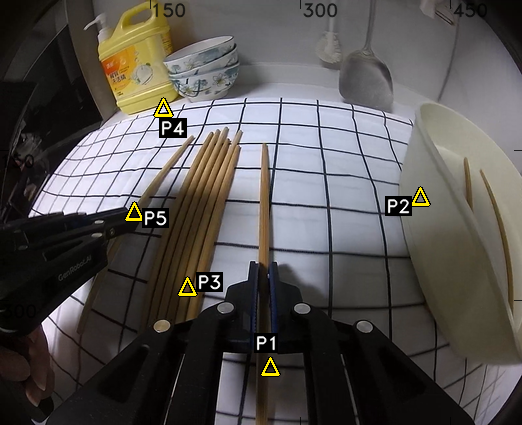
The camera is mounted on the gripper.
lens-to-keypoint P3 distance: 12.3 cm.
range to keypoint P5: 14.2 cm.
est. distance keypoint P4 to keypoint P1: 40.2 cm.
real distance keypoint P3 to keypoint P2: 16.7 cm.
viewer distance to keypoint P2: 10.1 cm.
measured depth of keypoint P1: 9.7 cm.
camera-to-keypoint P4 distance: 29.2 cm.
